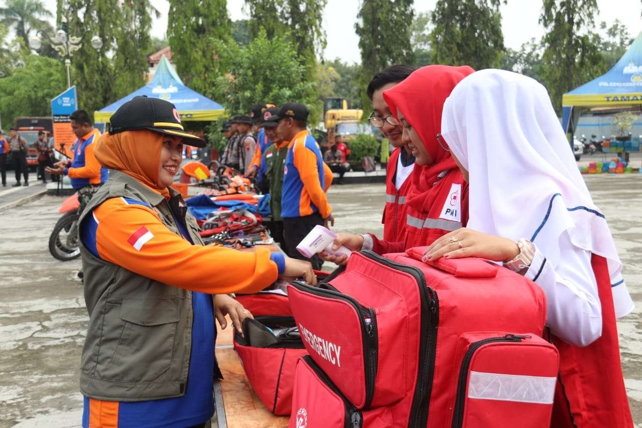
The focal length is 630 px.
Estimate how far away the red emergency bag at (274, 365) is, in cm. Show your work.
Opposite edges: (251, 319), (289, 416)
Actual size ~ 34.4 cm
Apparent size = sqrt((289 - 251)**2 + (416 - 319)**2) = 104 px
Distance from the camera = focal length * actual size / apparent size = 630 * 34.4 / 104 = 208.4 cm
